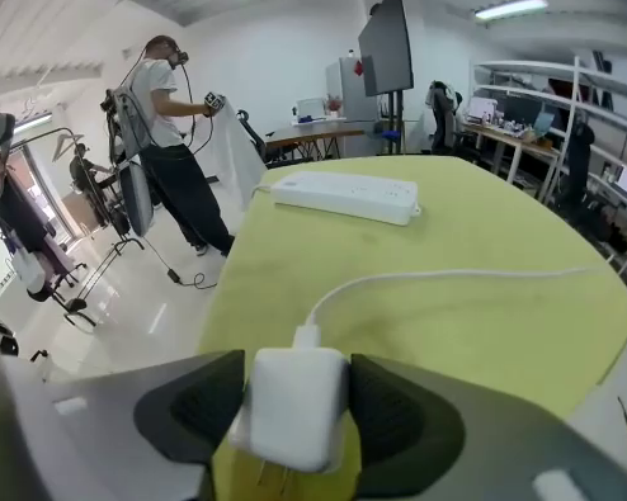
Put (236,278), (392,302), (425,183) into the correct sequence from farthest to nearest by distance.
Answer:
(425,183)
(236,278)
(392,302)

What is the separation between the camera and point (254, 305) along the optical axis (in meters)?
0.158

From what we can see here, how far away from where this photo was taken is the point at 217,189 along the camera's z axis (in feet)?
9.439

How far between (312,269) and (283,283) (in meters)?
0.032

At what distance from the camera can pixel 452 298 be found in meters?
0.141

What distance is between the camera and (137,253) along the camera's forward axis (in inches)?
67.08

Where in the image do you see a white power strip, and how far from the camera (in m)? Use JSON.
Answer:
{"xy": [345, 195], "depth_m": 0.245}

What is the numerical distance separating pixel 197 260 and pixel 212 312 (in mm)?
1622

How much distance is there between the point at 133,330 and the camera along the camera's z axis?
95.0cm

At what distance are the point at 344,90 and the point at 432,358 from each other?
2815mm

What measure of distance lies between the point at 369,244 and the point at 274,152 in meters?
2.744

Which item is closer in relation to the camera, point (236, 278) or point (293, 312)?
point (293, 312)

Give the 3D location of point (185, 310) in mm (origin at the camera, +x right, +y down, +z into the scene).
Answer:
(-851, 396, 1087)

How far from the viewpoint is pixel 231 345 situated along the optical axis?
12.9 cm

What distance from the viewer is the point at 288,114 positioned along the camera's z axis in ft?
8.457

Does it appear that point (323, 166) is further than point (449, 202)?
Yes

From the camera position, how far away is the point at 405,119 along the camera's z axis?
8.512ft

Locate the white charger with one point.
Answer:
(296, 409)

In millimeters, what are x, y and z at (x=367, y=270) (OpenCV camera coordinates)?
(51, 19, 176)
